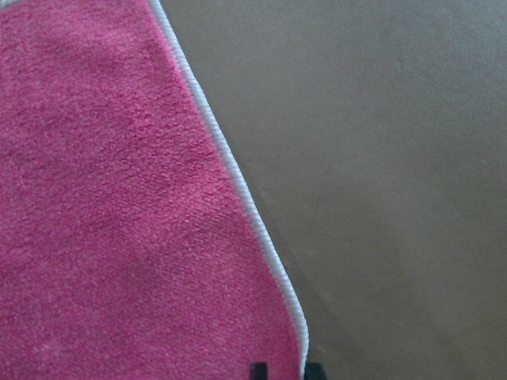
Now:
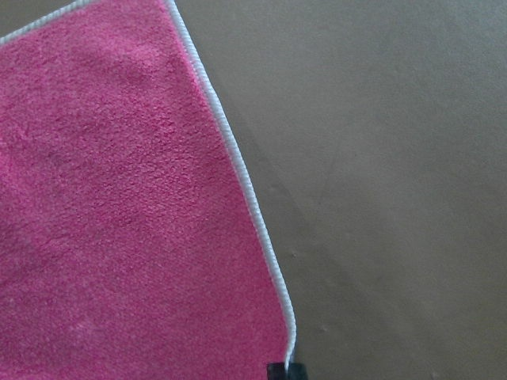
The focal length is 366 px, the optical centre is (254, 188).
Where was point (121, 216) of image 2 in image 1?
[92, 220]
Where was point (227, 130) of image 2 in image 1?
[214, 124]
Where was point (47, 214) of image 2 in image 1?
[7, 220]
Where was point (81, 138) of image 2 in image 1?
[46, 133]
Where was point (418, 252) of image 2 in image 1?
[423, 261]
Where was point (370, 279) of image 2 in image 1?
[370, 291]
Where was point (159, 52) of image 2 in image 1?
[134, 37]
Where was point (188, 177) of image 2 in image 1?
[166, 175]
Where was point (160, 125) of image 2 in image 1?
[135, 117]
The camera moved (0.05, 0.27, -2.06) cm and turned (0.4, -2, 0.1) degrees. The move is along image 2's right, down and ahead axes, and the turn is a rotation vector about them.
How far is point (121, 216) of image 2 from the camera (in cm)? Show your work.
Same point in image 1: (92, 220)
Lens distortion: small
Corrected for the turn = (92, 220) rotated by (-0.4, 2, -0.1) degrees = (107, 222)
Disparity in x = 107 - 121 = -14 px
Pixels from centre = 107 - 254 = -147 px
Depth = (focal length * move right - pixels from centre * move ahead) / disparity = (366 * 0.05 - (-147) * (-2.06)) / (-14) = (18.3 - 302.82) / (-14) = -284.52 / (-14) = 20.3 cm
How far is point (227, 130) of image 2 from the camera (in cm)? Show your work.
Same point in image 1: (214, 124)
Lens distortion: small
Corrected for the turn = (214, 124) rotated by (-0.4, 2, -0.1) degrees = (227, 127)
Disparity in y = 127 - 130 = -3 px, too small to triangulate
Estimated depth: about 20.3 cm
